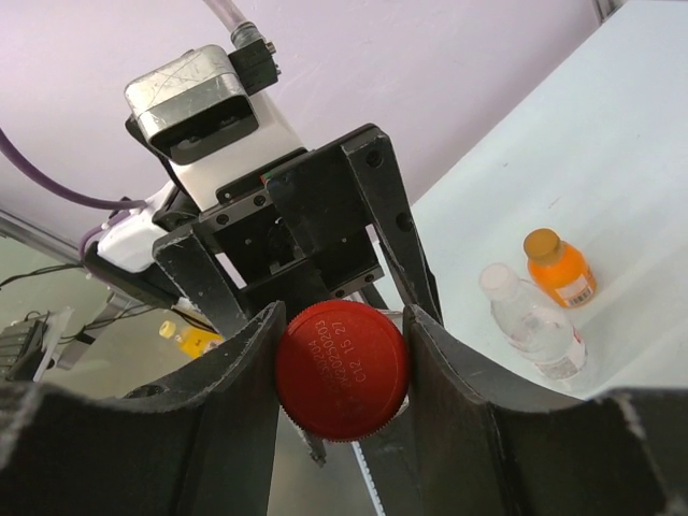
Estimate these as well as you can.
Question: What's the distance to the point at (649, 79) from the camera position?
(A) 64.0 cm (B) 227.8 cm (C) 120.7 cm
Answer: A

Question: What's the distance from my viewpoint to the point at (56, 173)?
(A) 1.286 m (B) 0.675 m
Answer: B

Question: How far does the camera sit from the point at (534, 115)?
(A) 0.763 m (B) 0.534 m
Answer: A

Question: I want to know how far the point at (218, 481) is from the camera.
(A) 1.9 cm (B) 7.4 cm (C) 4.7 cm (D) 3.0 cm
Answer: D

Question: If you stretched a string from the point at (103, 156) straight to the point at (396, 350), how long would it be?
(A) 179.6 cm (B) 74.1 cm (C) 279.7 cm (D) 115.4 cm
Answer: B

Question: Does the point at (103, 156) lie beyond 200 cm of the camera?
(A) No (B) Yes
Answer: A

